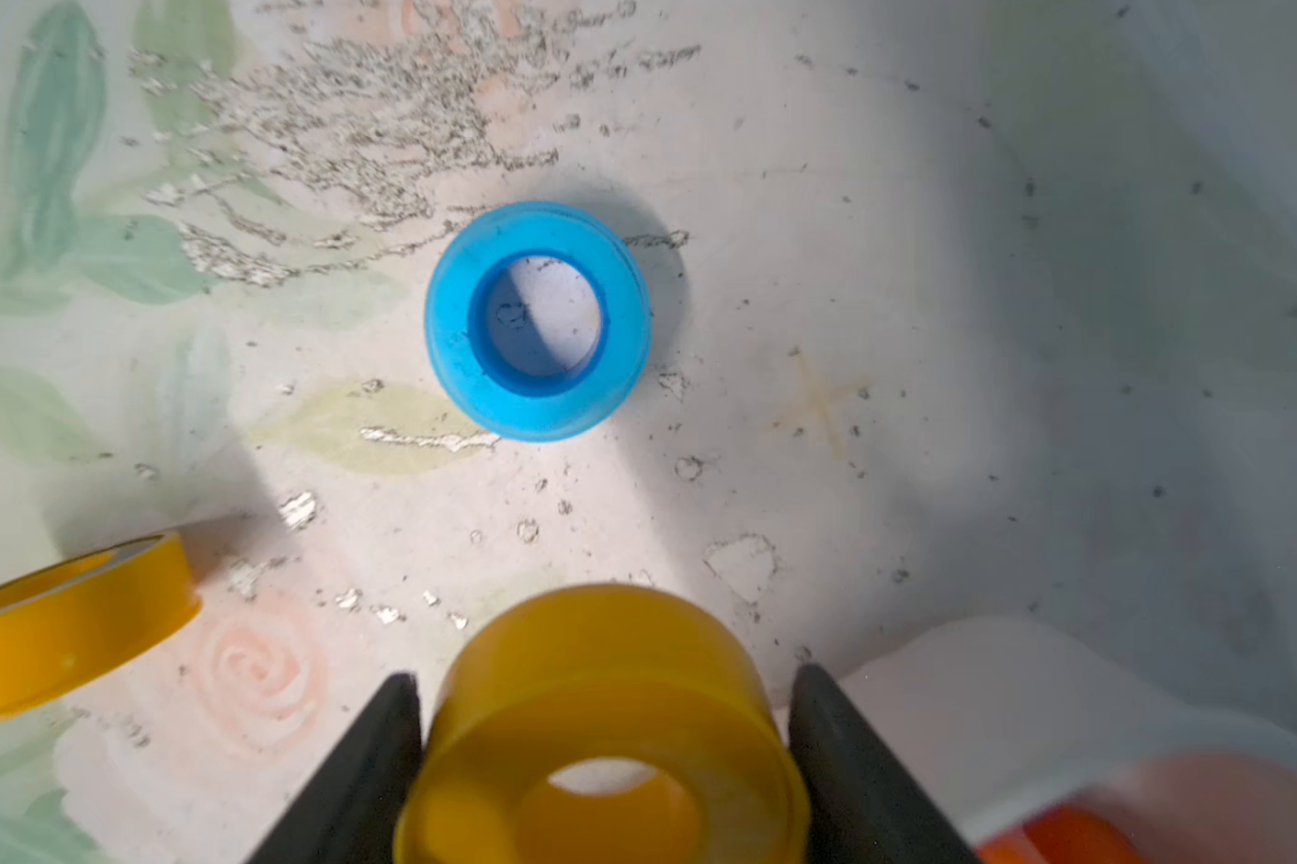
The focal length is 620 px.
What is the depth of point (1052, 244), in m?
0.17
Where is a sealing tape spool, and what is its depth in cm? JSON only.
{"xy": [44, 632], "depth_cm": 12.5}
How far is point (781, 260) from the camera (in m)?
0.17
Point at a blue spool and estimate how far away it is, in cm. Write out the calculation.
Pixel: (529, 406)
Endpoints: (425, 322), (650, 322)
Span in the image = 650 - 425 = 225 px
True span ≈ 5.3 cm
Depth = focal length * true span / span in the image = 620 * 5.3 / 225 = 14.6 cm
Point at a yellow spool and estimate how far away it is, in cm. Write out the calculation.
Pixel: (602, 671)
Endpoints: (432, 728), (776, 728)
Span in the image = 776 - 432 = 344 px
True span ≈ 4.1 cm
Depth = focal length * true span / span in the image = 620 * 4.1 / 344 = 7.4 cm
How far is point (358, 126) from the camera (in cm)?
16.1
